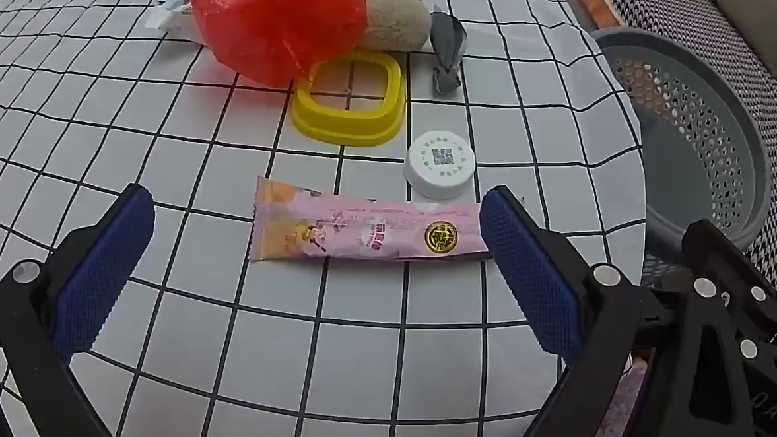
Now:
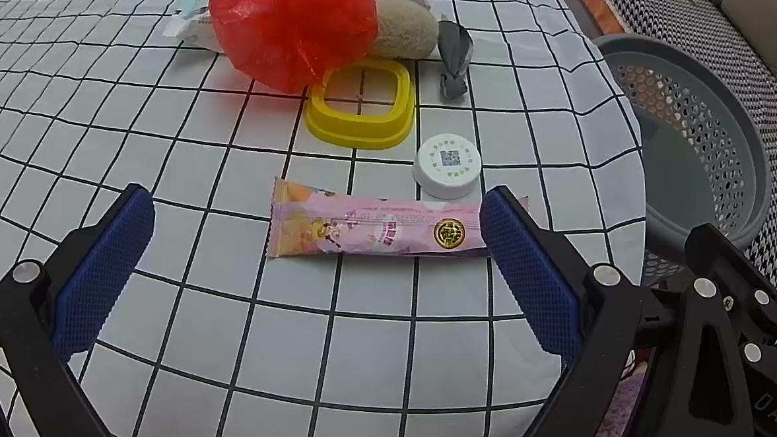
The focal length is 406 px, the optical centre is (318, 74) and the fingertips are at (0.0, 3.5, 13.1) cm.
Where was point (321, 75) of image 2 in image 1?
[308, 68]
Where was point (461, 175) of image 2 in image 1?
[454, 175]
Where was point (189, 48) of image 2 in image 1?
[172, 40]
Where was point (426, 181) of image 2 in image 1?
[417, 180]
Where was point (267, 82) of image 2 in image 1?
[251, 76]
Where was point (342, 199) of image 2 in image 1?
[329, 199]
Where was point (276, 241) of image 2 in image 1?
[259, 244]
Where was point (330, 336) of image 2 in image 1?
[315, 344]
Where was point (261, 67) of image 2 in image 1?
[244, 59]
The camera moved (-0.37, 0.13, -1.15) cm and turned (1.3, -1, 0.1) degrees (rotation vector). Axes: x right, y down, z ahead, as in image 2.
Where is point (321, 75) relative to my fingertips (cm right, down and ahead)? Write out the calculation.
In image 1: (308, 68)
Lens distortion: small
With the camera's turn undone = (308, 68) rotated by (-1.3, 1, -0.1) degrees = (315, 77)
Disparity in x = 315 - 321 = -6 px, too small to triangulate
Estimated depth ~ 25.3 cm
Right of the camera = (x - centre x) * depth / focal length = (321 - 318) * 25.3 / 406 = 0.2 cm
Down from the camera = (y - centre y) * depth / focal length = (75 - 74) * 25.3 / 406 = 0.1 cm
From the fingertips = (right, down, depth) - fingertips = (0.2, 0.1, 25.3) - (0.0, 3.5, 13.1) = (0.2, -3.4, 12.2) cm
Would closing now pinch that exact spot? no
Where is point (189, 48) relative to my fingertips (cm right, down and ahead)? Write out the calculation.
In image 1: (172, 40)
Lens distortion: small
With the camera's turn undone = (172, 40) rotated by (-1.3, 1, -0.1) degrees = (180, 50)
Disparity in x = 180 - 189 = -9 px, too small to triangulate
Estimated depth ~ 32.8 cm
Right of the camera ~ -10.9 cm
Down from the camera ~ -2.2 cm
From the fingertips = (right, down, depth) - fingertips = (-10.9, -2.2, 32.8) - (0.0, 3.5, 13.1) = (-10.9, -5.7, 19.7) cm
Would closing now pinch that exact spot? no
